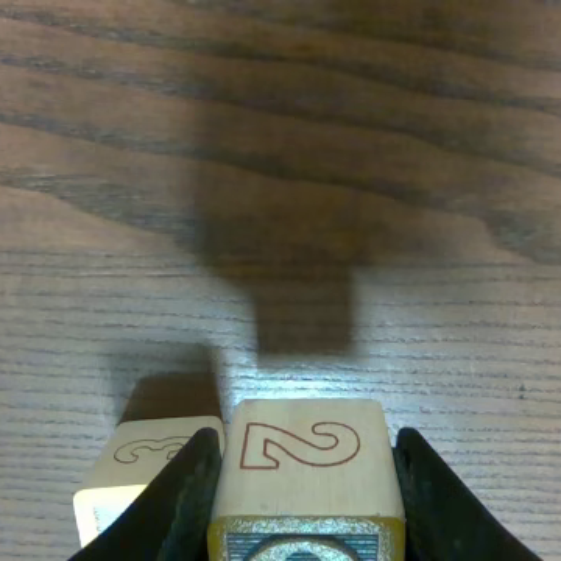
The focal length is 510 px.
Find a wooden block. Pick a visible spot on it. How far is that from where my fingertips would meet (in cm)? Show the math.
Where the fingertips would meet: pixel (293, 460), depth ≈ 9.5 cm
Wooden block: pixel (147, 441), depth ≈ 12.5 cm
Forward = object depth - fingertip depth = 12.5 - 9.5 = 3.0 cm
Right of the fingertips ≈ -3.6 cm
Down from the fingertips ≈ 0.6 cm
Total distance = √(forward² + right² + down²) = √(3.0² + (-3.6)² + 0.6²) = 4.7 cm
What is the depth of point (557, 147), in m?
0.12
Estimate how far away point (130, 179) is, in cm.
12.5
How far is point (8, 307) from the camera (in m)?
0.13
